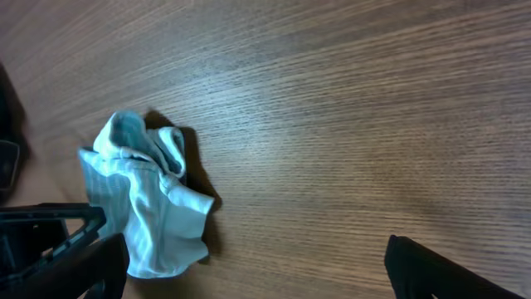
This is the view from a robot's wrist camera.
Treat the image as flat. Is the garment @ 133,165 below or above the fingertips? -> above
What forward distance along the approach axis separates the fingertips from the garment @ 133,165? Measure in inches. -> 4.6
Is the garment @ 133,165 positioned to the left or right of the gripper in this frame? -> left
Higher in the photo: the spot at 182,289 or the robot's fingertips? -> the robot's fingertips
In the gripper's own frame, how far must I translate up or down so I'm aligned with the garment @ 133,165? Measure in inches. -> down by 1.2
